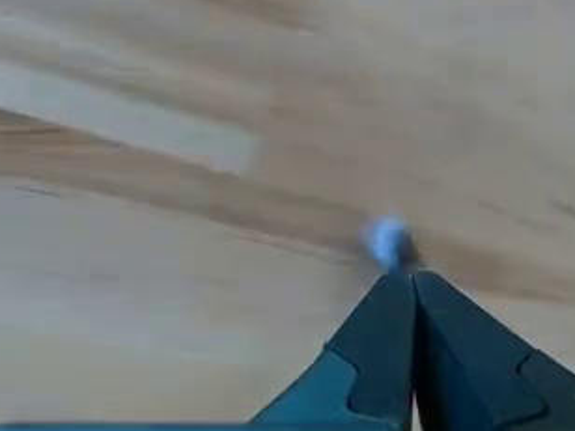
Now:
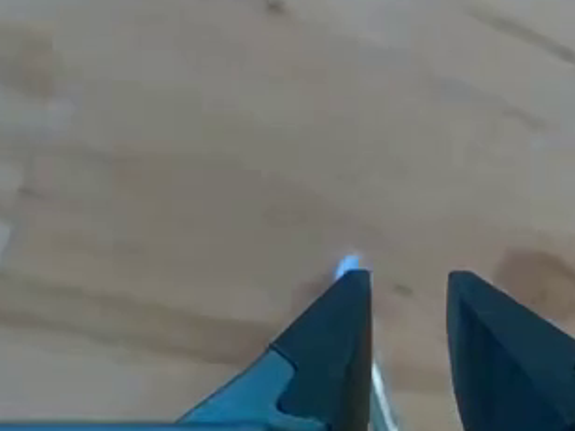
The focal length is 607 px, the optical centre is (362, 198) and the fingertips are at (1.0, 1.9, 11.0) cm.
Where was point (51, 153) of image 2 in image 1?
[297, 78]
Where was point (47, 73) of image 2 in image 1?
[300, 9]
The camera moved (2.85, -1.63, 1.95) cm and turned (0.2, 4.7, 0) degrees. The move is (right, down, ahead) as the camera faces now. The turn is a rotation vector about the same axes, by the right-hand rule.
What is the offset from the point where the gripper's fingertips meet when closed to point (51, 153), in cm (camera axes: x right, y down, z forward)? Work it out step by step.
Match in image 1: (297, 78)
Lens distortion: small
With the camera's turn undone = (297, 78) rotated by (-0.2, -4.7, 0) degrees = (246, 79)
Parallax in x = 246 - 51 = 195 px
Pixels from centre = 246 - 362 = -116 px
Depth = (focal length · move right - pixels from centre · move ahead) / parallax = (607 · 2.85 - (-116) · 1.95) / 195 = (1729.95 - (-226.2)) / 195 = 1956.15 / 195 = 10.0 cm
Right of the camera = (x - centre x) · depth / focal length = (51 - 362) · 10.0 / 607 = -5.1 cm
Down from the camera = (y - centre y) · depth / focal length = (153 - 198) · 10.0 / 607 = -0.7 cm
Offset = (right, down, depth) - fingertips = (-5.1, -0.7, 10.0) - (1.0, 1.9, 11.0) = (-6.1, -2.6, -1.0) cm
Between the fingers? no
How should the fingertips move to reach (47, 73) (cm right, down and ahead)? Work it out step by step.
Match in image 1: (300, 9)
Lens distortion: small
With the camera's turn undone = (300, 9) rotated by (-0.2, -4.7, 0) degrees = (249, 9)
Parallax in x = 249 - 47 = 202 px
Pixels from centre = 249 - 362 = -113 px
Depth = (focal length · move right - pixels from centre · move ahead) / parallax = (607 · 2.85 - (-113) · 1.95) / 202 = (1729.95 - (-220.35)) / 202 = 1950.3 / 202 = 9.7 cm
Right of the camera = (x - centre x) · depth / focal length = (47 - 362) · 9.7 / 607 = -5.0 cm
Down from the camera = (y - centre y) · depth / focal length = (73 - 198) · 9.7 / 607 = -2.0 cm
Offset = (right, down, depth) - fingertips = (-5.0, -2.0, 9.7) - (1.0, 1.9, 11.0) = (-6.0, -3.9, -1.3) cm
Between the fingers? no
